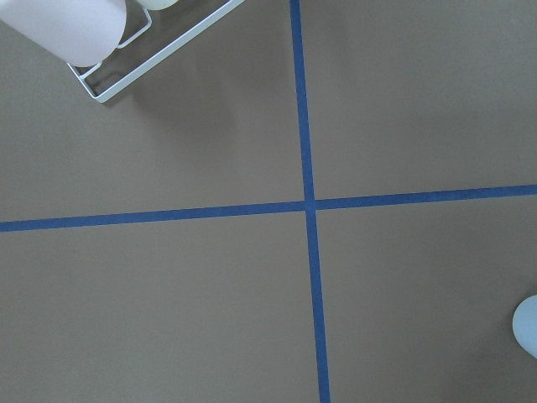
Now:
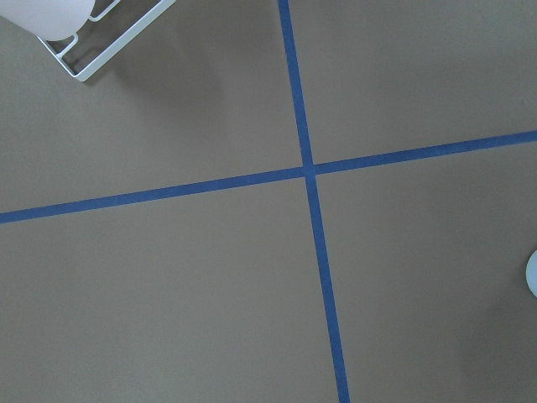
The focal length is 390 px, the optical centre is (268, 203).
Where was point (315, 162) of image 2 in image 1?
[316, 198]
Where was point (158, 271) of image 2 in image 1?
[156, 290]
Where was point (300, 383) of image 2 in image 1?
out of view
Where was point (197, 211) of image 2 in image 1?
[199, 235]
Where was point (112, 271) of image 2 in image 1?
[112, 287]
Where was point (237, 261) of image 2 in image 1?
[233, 287]
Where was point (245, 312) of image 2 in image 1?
[237, 338]
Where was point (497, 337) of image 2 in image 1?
[481, 383]
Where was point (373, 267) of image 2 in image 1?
[365, 304]
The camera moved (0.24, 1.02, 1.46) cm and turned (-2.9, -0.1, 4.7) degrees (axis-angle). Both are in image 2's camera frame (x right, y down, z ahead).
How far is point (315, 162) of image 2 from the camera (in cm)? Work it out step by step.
Same point in image 1: (316, 198)
Lens distortion: small
With the camera's turn undone = (316, 198) rotated by (2.9, 0.1, -4.7) degrees = (315, 174)
Disparity in y = 174 - 162 = 12 px
Pixels from centre = 174 - 203 = -29 px
Depth = (focal length * move down - pixels from centre * move ahead) / disparity = (390 * 1.02 - (-29) * 1.46) / 12 = (397.8 - (-42.34)) / 12 = 440.14 / 12 = 36.7 cm
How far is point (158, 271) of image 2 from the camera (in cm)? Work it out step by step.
Same point in image 1: (156, 290)
Lens distortion: small
With the camera's turn undone = (156, 290) rotated by (2.9, 0.1, -4.7) degrees = (165, 278)
Disparity in x = 165 - 158 = 7 px, too small to triangulate
Depth ~ 37.6 cm
